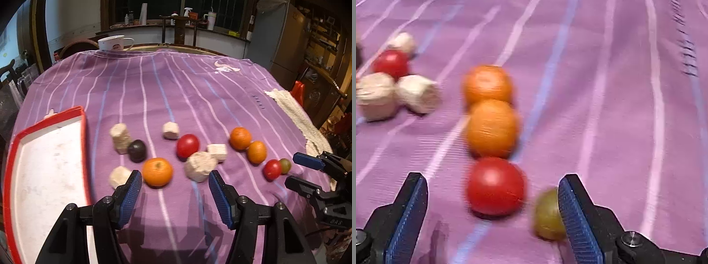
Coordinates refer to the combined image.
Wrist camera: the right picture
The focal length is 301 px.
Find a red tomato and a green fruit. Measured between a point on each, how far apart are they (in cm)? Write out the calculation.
Red tomato: at (495, 187), depth ≈ 14.5 cm
Green fruit: at (548, 221), depth ≈ 13.6 cm
Difference across the image ≈ 3.0 cm
Depth difference = 14.5 - 13.6 = 0.9 cm
Distance = √(difference across the image² + depth difference²) = √(3.0² + 0.9²) = 3.1 cm
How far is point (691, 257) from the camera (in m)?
0.065
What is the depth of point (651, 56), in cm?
23.8
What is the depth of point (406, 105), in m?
0.223
